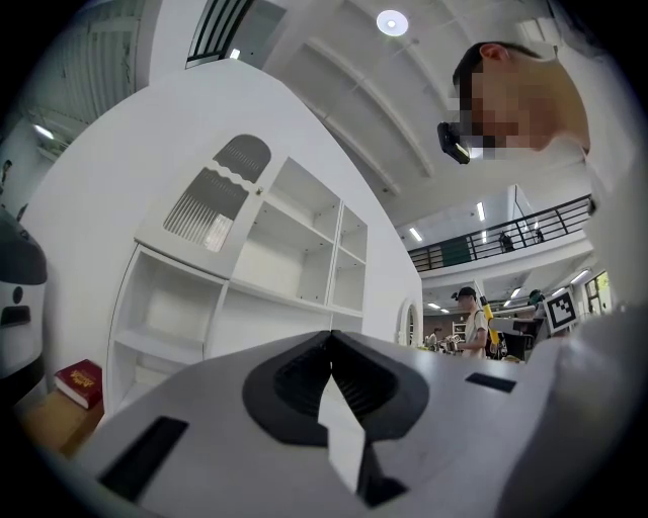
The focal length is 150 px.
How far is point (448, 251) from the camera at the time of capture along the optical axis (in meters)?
3.625

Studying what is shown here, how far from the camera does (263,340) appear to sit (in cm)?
67.4

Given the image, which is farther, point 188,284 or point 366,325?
point 366,325

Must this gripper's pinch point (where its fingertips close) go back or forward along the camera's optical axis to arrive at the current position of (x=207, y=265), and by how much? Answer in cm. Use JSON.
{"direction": "forward", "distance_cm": 24.9}

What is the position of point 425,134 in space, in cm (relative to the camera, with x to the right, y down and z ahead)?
(288.9, -366.0, 328.7)

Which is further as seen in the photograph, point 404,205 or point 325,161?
point 404,205

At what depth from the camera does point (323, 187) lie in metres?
0.826

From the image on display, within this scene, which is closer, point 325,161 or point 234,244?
point 234,244

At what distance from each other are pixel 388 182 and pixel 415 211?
4.639ft

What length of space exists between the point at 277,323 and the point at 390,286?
1234 millimetres

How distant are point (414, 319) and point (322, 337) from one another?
2215 millimetres

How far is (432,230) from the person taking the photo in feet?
15.902

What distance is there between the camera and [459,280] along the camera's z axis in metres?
3.048

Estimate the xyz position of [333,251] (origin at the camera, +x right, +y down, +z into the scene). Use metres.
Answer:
(0.030, -0.032, 0.749)

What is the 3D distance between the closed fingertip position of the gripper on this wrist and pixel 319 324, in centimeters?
88.9

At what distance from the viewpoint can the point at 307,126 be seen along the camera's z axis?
4.183ft

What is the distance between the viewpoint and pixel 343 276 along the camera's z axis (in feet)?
3.331

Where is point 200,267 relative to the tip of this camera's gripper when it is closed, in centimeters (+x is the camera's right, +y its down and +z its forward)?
(-35.4, -2.7, 23.7)

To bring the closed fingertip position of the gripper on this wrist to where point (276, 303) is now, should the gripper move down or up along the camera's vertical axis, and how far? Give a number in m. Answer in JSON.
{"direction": "down", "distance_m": 0.188}

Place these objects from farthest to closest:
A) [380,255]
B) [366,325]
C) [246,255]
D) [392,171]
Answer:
[392,171]
[380,255]
[366,325]
[246,255]

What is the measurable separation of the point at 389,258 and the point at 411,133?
4.416m

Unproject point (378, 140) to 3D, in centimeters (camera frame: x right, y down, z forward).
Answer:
(153.1, -358.2, 382.9)

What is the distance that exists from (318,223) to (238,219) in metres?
0.575

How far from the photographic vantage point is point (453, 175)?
3824mm

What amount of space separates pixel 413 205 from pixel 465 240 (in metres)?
2.062

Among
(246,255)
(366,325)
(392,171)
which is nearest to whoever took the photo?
(246,255)

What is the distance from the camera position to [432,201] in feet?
13.943
